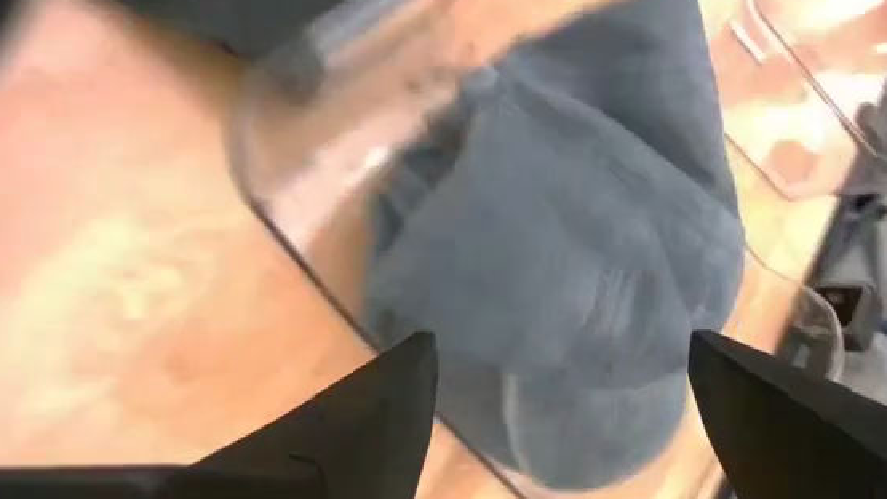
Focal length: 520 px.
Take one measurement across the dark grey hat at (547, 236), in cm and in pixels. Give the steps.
Actual size ≈ 17.5 cm
Edges: (512, 51), (595, 486)
Size in pixels = sqrt((595 - 512)^2 + (486 - 51)^2) = 443 px
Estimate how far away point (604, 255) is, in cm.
18.5
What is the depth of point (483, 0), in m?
0.312
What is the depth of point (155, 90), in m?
0.228
